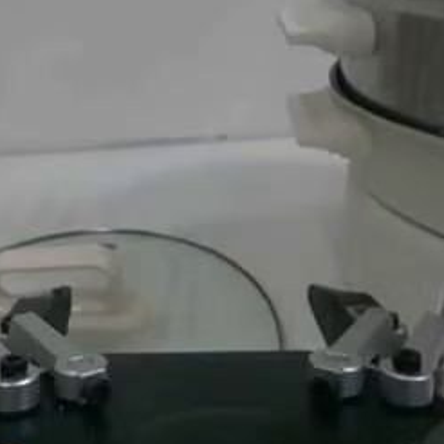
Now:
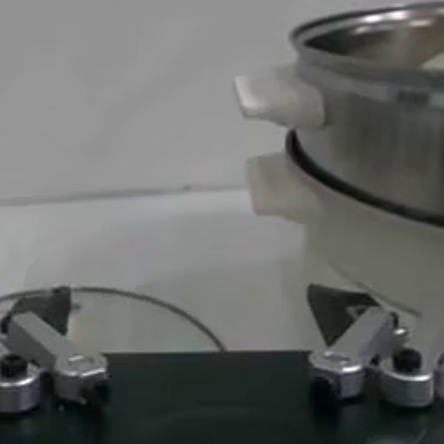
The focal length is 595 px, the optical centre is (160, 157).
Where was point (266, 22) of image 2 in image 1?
out of view
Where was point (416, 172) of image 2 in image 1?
out of view
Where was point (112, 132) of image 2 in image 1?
[147, 80]
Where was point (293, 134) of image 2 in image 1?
[338, 68]
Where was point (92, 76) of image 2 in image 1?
[127, 22]
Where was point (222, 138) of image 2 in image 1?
[259, 86]
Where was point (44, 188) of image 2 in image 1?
[78, 137]
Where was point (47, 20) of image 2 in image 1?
out of view
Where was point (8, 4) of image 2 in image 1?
out of view
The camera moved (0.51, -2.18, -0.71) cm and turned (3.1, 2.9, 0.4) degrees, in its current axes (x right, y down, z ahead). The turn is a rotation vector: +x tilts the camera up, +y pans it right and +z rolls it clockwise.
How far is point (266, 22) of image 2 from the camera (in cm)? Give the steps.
In image 1: out of view, so can't triangulate
Depth by eye ≈ 64.0 cm
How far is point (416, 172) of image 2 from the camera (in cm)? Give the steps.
In image 1: out of view, so can't triangulate
Depth by eye ≈ 27.7 cm
